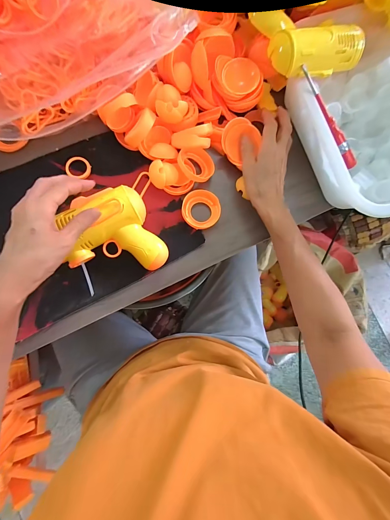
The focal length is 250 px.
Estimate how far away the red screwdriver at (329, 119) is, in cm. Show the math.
Edges: (303, 65), (351, 169)
Actual span across the line of sight ~ 15.7 cm
Span in the image = sqrt((351 - 303)**2 + (169 - 65)**2) = 115 px
Depth = focal length * actual span / span in the image = 250 * 15.7 / 115 = 34.1 cm
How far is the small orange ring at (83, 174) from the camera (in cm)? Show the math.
Edges: (64, 167), (91, 167)
Actual span across the line of sight ~ 4.0 cm
Span in the image = 91 - 64 = 27 px
Depth = focal length * actual span / span in the image = 250 * 4.0 / 27 = 37.0 cm
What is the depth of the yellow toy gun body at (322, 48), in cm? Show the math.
Edges: (267, 53), (364, 46)
Actual span across the line of sight ~ 12.6 cm
Span in the image = sqrt((364 - 267)**2 + (53 - 46)**2) = 97 px
Depth = focal length * actual span / span in the image = 250 * 12.6 / 97 = 32.5 cm
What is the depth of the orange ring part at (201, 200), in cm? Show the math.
Edges: (201, 189), (201, 229)
Actual span across the line of sight ~ 6.1 cm
Span in the image = 229 - 189 = 40 px
Depth = focal length * actual span / span in the image = 250 * 6.1 / 40 = 38.1 cm
